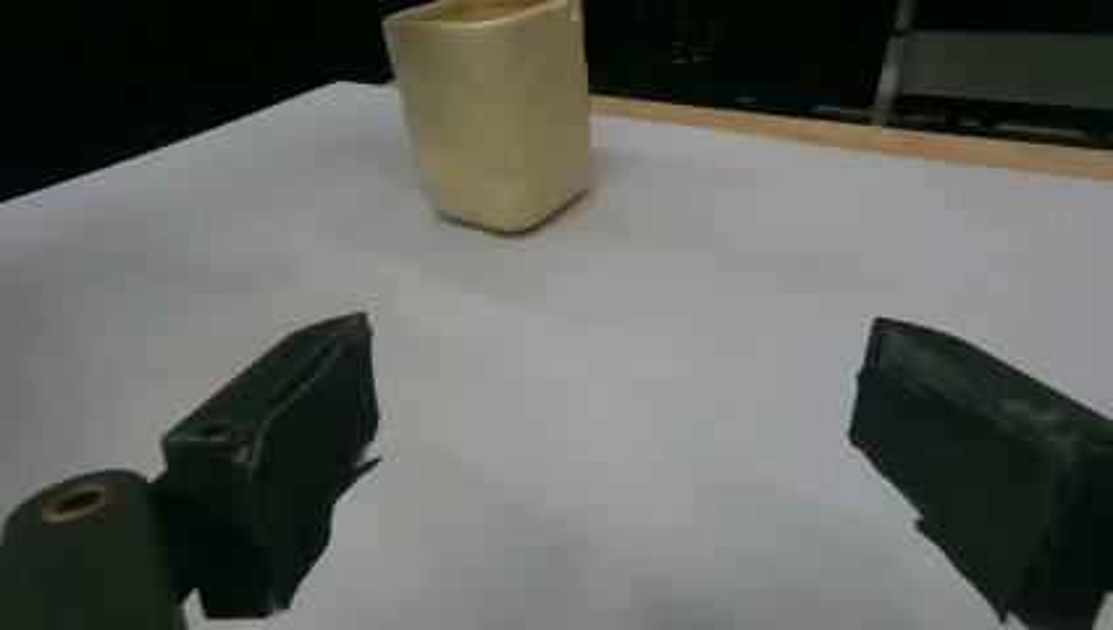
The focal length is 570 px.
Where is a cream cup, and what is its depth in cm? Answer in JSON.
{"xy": [492, 111], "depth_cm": 27.2}
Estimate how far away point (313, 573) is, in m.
0.17
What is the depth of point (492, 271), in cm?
29.6
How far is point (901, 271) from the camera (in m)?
0.26
